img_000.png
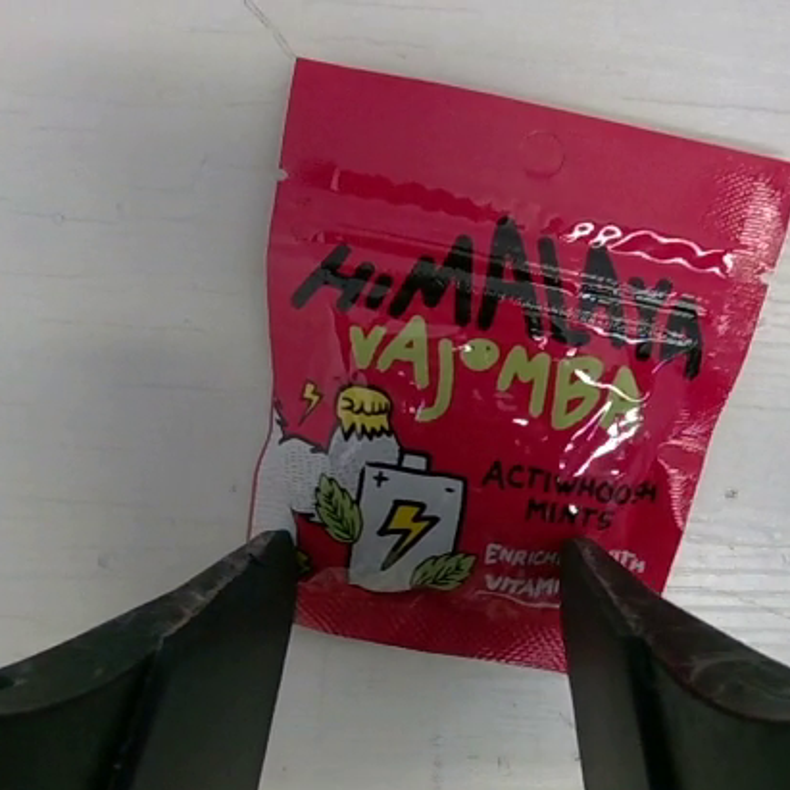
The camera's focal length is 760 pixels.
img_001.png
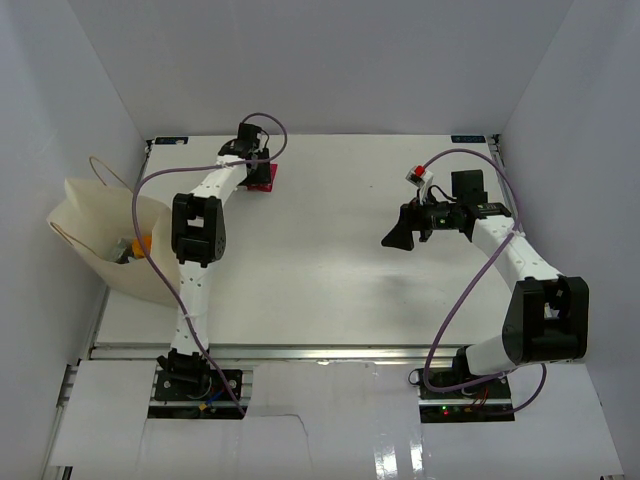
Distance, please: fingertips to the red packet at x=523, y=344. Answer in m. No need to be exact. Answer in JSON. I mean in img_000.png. {"estimate_m": 0.05}
